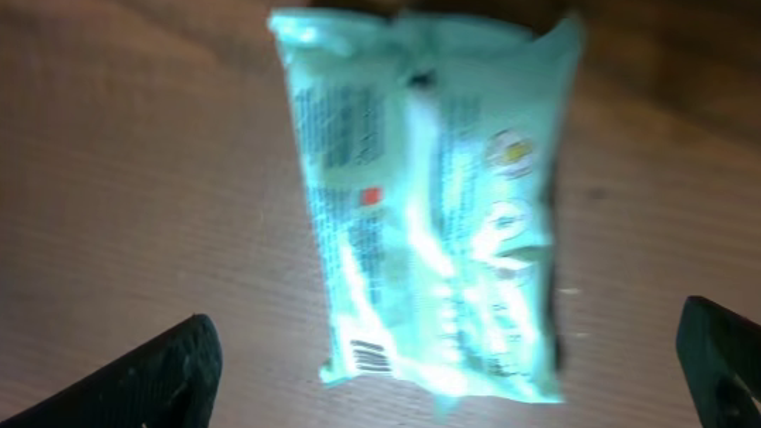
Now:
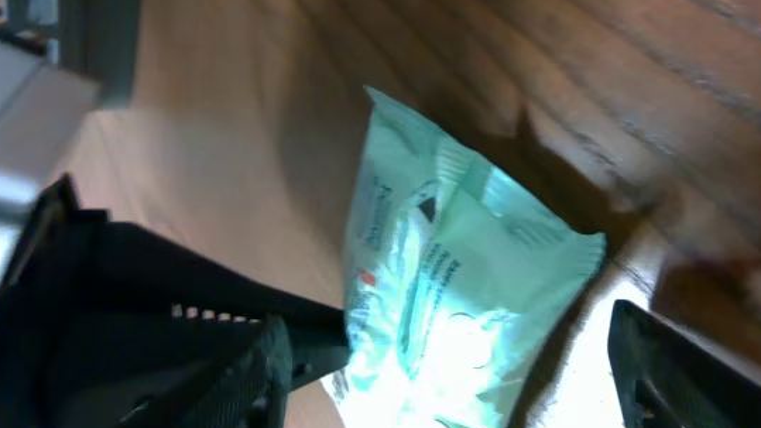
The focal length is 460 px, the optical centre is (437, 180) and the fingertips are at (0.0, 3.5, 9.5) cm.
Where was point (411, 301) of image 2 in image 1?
[438, 172]
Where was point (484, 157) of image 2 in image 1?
[423, 17]
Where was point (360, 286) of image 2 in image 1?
[359, 213]
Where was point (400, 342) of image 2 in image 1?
[434, 229]
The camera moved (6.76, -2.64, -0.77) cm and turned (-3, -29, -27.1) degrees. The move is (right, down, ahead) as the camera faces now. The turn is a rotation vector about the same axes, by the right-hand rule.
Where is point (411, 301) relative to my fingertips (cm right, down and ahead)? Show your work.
Match in image 1: (438, 172)
Lens distortion: small
Without the rotation = (438, 172) rotated by (3, 29, 27.1) degrees = (694, 208)
Shift in x = 694 - 411 = 283 px
Pixels from centre = 694 - 437 = 257 px
Depth = (focal length * move right - pixels from centre * move ahead) / shift = (460 * 6.76 - 257 * (-0.77)) / 283 = (3109.6 - (-197.89)) / 283 = 3307.49 / 283 = 11.7 cm
Right of the camera = (x - centre x) * depth / focal length = (411 - 437) * 11.7 / 460 = -0.7 cm
Down from the camera = (y - centre y) * depth / focal length = (301 - 180) * 11.7 / 460 = 3.1 cm
Offset = (right, down, depth) - fingertips = (-0.7, 3.1, 11.7) - (0.0, 3.5, 9.5) = (-0.7, -0.4, 2.2) cm
Between the fingers? no
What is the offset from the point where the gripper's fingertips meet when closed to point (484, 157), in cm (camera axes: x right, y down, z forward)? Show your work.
Match in image 1: (423, 17)
Lens distortion: small
Without the rotation = (423, 17) rotated by (3, 29, 27.1) degrees = (772, 35)
Shift in x = 772 - 484 = 288 px
Pixels from centre = 772 - 437 = 335 px
Depth = (focal length * move right - pixels from centre * move ahead) / shift = (460 * 6.76 - 335 * (-0.77)) / 288 = (3109.6 - (-257.95)) / 288 = 3367.55 / 288 = 11.7 cm
Right of the camera = (x - centre x) * depth / focal length = (484 - 437) * 11.7 / 460 = 1.2 cm
Down from the camera = (y - centre y) * depth / focal length = (157 - 180) * 11.7 / 460 = -0.6 cm
Offset = (right, down, depth) - fingertips = (1.2, -0.6, 11.7) - (0.0, 3.5, 9.5) = (1.2, -4.1, 2.2) cm
Between the fingers? no
